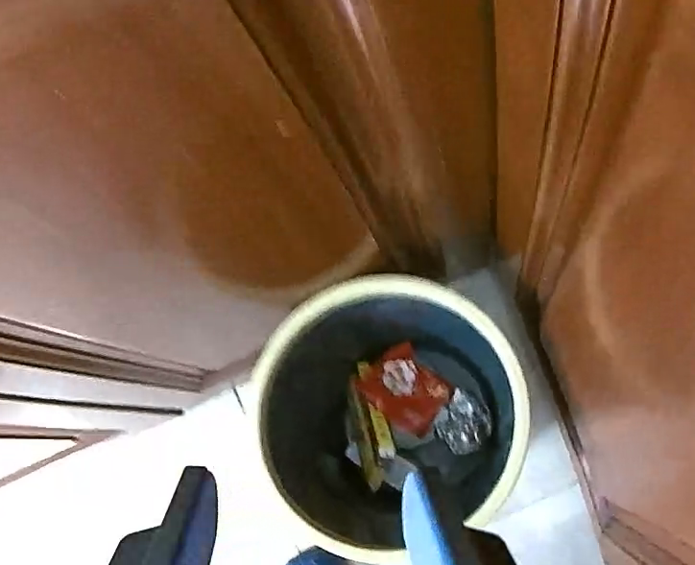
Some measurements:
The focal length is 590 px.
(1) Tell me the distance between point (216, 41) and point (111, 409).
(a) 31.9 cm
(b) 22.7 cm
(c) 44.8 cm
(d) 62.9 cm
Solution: c
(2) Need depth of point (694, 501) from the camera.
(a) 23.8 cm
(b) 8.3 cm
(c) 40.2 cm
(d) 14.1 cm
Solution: a
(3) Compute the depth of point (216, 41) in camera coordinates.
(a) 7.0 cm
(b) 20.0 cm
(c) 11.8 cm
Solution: b
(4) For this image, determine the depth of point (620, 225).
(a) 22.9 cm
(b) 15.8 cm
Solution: a
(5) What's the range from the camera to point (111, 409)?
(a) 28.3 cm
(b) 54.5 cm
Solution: b
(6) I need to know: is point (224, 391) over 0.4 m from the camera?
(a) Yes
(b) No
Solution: a
